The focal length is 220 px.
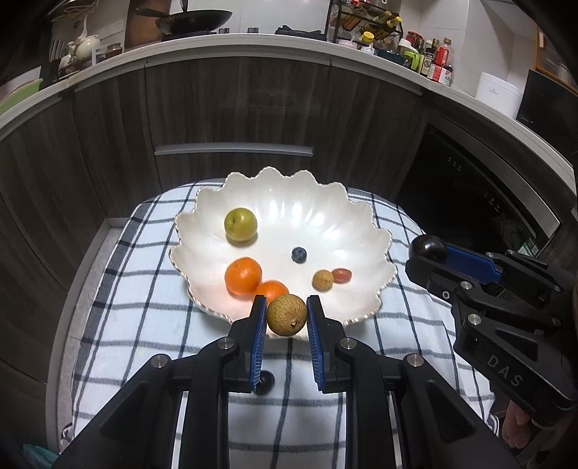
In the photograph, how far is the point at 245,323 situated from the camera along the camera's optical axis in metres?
0.09

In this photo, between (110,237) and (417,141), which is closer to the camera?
(417,141)

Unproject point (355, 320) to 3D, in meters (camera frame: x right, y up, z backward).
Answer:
(0.068, -0.074, -0.204)

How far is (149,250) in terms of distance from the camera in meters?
0.29

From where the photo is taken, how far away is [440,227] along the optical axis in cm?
61.0

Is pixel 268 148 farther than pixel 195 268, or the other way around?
pixel 268 148

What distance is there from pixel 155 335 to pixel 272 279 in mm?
167

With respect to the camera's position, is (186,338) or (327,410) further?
(186,338)

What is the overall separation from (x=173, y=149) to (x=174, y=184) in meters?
0.16

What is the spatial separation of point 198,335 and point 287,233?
202 millimetres

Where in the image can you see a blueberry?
(299,254)

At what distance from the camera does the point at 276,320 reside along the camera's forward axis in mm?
105

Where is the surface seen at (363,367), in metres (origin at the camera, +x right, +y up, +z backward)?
(0.025, -0.039, -0.061)

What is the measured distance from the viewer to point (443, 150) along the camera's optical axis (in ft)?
1.80

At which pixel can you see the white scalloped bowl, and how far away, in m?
[365,231], 0.317 m

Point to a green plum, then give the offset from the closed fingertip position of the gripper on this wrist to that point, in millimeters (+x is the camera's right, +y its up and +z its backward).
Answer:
(241,224), offset (-61, 64, -164)

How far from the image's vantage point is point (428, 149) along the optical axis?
62.2 centimetres

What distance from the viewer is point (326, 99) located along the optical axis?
0.59 meters

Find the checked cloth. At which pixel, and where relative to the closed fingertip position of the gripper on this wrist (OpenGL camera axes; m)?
[119, 289], offset (-0.230, -0.025, -0.109)

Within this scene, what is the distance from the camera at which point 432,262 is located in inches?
4.66

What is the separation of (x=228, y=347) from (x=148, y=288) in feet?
0.80
